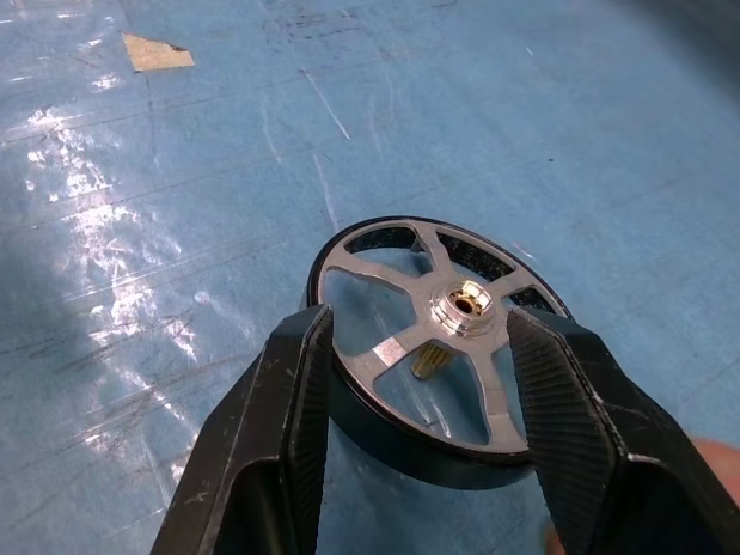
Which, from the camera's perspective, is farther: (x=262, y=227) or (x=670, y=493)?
(x=262, y=227)

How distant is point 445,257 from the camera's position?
14.8 cm

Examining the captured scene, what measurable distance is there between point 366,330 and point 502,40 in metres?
0.203

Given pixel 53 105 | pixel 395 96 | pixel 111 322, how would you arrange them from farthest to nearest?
1. pixel 395 96
2. pixel 53 105
3. pixel 111 322

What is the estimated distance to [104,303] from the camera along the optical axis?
0.143m

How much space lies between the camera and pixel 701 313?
184 mm

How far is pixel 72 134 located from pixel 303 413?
0.539 ft

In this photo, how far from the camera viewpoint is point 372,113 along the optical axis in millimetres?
210

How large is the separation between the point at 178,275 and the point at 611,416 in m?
0.132

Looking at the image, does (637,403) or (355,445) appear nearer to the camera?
(637,403)

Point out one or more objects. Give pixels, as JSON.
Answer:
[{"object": "rotor", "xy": [397, 260]}]

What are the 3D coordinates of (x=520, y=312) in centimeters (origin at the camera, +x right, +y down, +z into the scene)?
(3.2, 0.7, 9.9)

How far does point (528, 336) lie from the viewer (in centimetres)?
9.3

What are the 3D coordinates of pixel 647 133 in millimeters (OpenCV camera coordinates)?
(142, -74, 239)

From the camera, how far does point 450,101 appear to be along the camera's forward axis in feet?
0.739

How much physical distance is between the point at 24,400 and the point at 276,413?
0.102 metres

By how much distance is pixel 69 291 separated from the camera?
0.143 meters

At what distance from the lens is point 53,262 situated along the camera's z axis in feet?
0.482
